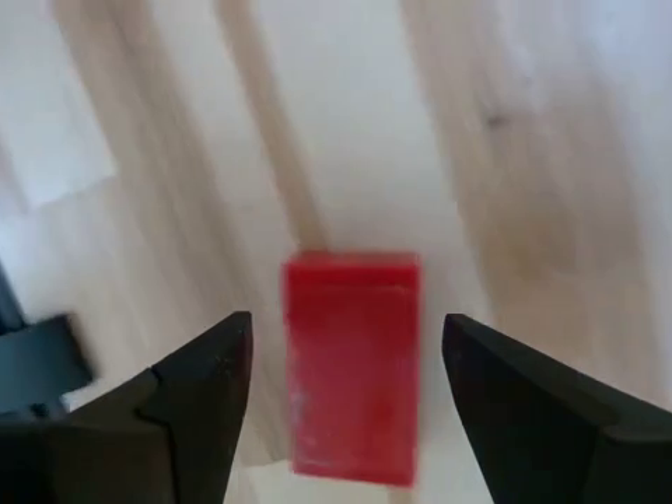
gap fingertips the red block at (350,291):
1 centimeter.
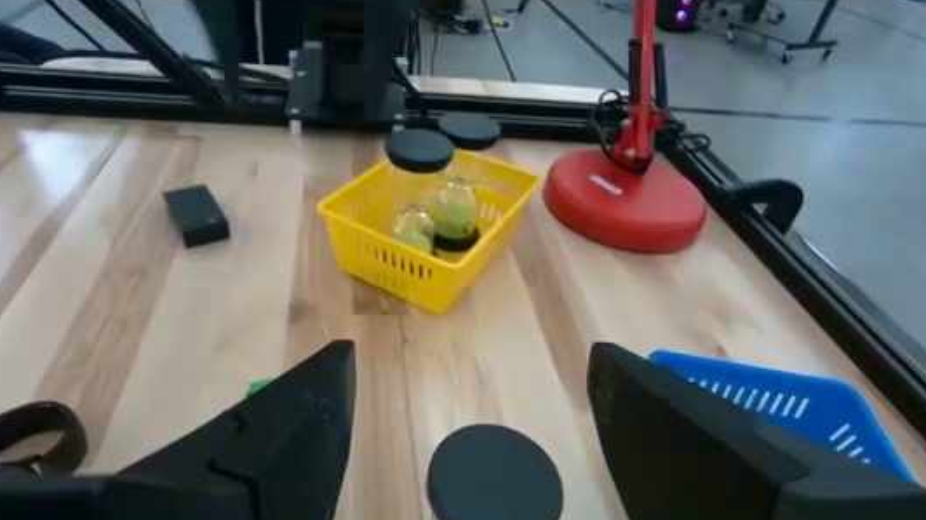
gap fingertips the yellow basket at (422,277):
27 centimeters.
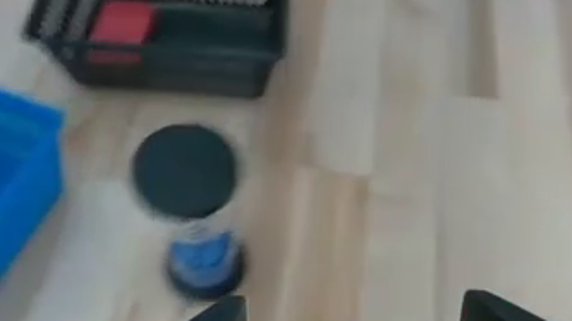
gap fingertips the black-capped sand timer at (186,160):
14 centimeters.
